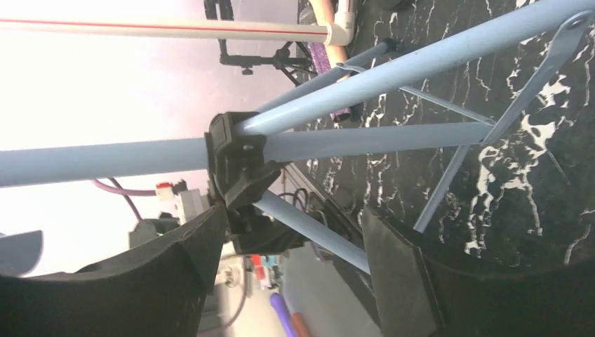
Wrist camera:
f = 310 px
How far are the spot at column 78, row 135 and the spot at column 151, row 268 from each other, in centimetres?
81.0 centimetres
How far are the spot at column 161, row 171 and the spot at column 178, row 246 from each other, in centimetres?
9.3 centimetres
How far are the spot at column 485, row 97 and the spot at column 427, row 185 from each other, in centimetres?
12.7 centimetres
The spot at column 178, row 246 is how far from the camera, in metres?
0.091 metres
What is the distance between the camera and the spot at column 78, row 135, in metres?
0.714 metres
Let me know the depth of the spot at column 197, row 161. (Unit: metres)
0.176 metres
